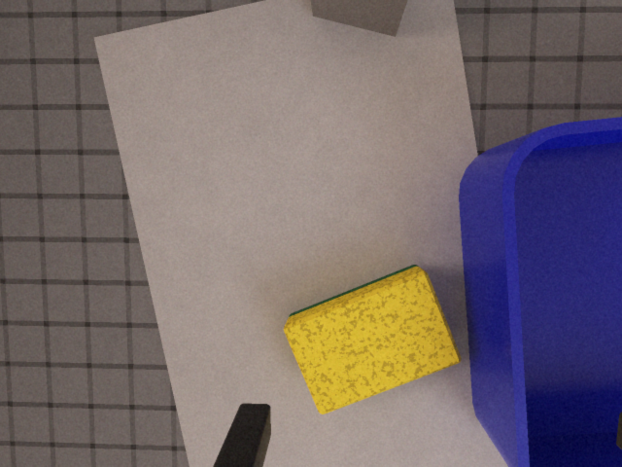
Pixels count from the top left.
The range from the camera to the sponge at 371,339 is 0.20 metres.
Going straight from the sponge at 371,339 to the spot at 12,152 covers 0.25 metres.
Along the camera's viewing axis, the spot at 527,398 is 0.22 metres out.
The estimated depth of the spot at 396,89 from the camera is 0.21 metres.
